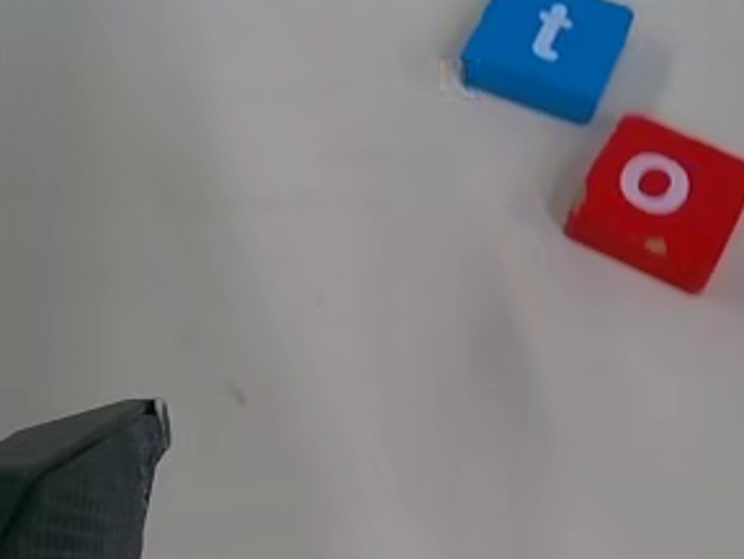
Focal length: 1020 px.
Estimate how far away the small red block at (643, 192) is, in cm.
20.1
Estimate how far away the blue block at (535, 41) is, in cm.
22.0
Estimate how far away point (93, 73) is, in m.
0.226
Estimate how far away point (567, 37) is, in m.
0.222
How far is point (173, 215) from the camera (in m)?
0.208
